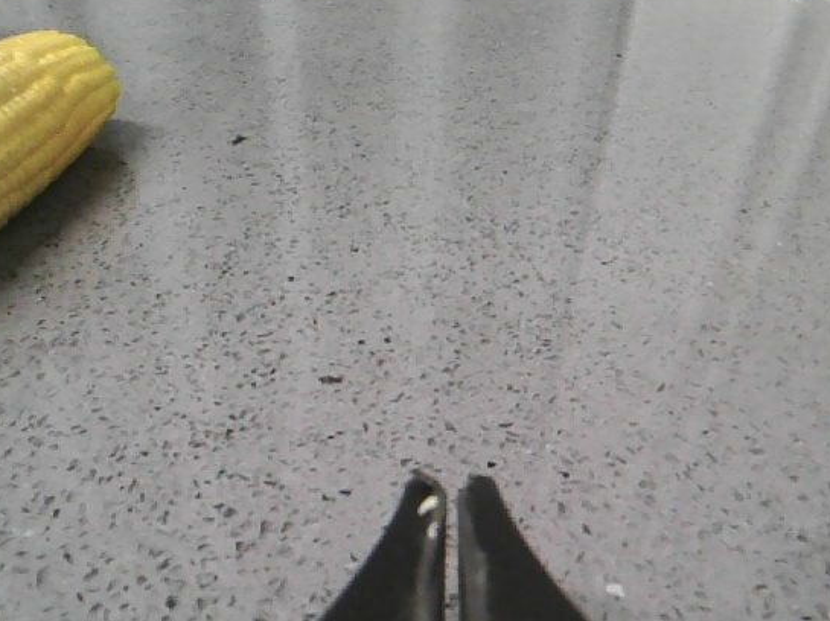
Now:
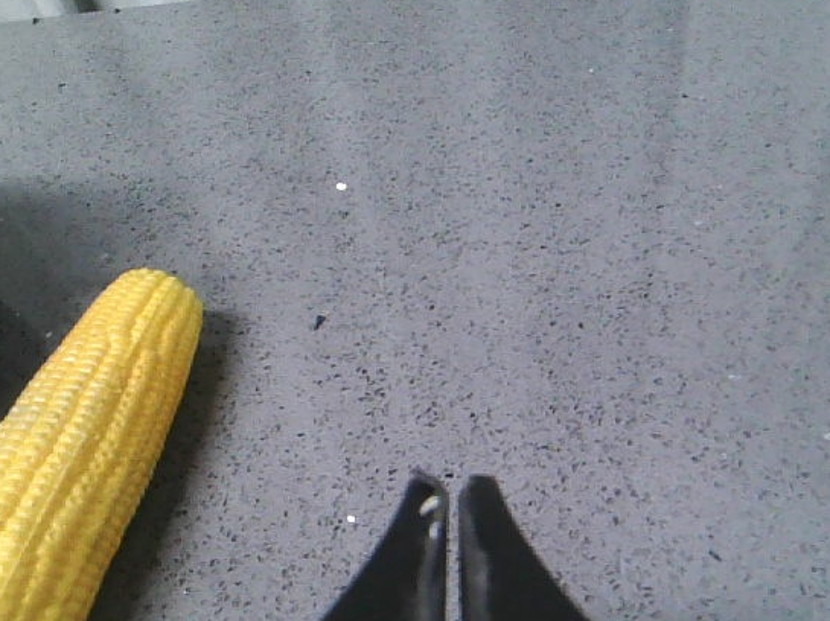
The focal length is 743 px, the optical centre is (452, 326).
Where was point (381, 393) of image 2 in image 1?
[293, 191]
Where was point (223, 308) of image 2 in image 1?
[138, 120]
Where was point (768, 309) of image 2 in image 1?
[680, 182]
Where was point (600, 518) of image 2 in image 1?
[502, 291]
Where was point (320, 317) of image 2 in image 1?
[241, 137]
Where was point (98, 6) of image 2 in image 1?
out of view
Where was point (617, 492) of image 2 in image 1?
[522, 276]
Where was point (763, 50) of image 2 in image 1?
[690, 41]
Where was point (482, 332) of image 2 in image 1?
[404, 165]
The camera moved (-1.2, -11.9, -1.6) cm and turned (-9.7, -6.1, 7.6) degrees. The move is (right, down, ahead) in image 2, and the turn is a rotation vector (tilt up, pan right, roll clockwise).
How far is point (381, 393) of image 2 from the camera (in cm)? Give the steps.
Same point in image 1: (293, 191)
Lens distortion: small
With the camera's turn undone = (293, 191) rotated by (9.7, 6.1, -7.6) degrees = (344, 78)
Parallax in y = 78 - 393 = -315 px
Pixels from centre = 78 - 326 = -248 px
Depth = (focal length * move down - pixels from centre * move ahead) / parallax = (743 * (-11.9) - (-248) * (-1.6)) / (-315) = (-8841.7 - 396.8) / (-315) = -9238.5 / (-315) = 29.3 cm
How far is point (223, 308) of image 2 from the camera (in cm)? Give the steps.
Same point in image 1: (138, 120)
Lens distortion: small
With the camera's turn undone = (138, 120) rotated by (9.7, 6.1, -7.6) degrees = (180, 29)
Parallax in y = 29 - 308 = -279 px
Pixels from centre = 29 - 326 = -297 px
Depth = (focal length * move down - pixels from centre * move ahead) / parallax = (743 * (-11.9) - (-297) * (-1.6)) / (-279) = (-8841.7 - 475.2) / (-279) = -9316.9 / (-279) = 33.4 cm
